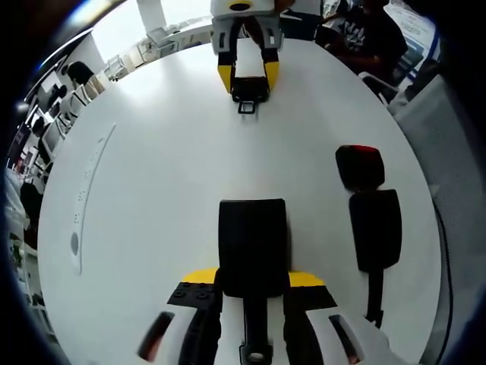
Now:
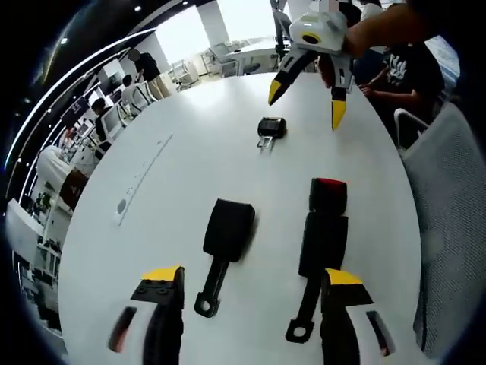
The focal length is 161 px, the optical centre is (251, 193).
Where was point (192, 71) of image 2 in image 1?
[128, 63]
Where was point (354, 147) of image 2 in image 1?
[355, 109]
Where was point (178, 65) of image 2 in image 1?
[114, 61]
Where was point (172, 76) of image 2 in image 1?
[108, 74]
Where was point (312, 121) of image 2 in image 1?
[299, 80]
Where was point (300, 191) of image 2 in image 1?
[326, 165]
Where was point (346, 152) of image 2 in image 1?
[351, 114]
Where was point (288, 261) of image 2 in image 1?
[346, 260]
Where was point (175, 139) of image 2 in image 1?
[119, 130]
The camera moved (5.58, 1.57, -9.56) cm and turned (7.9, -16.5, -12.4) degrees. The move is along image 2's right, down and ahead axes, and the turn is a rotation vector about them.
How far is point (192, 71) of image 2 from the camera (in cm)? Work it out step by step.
Match in image 1: (128, 63)
Lens distortion: too large to triangulate
Depth ~ 317.0 cm
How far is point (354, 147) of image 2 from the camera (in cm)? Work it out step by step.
Match in image 1: (355, 109)
Lens distortion: too large to triangulate
Depth ~ 24.8 cm
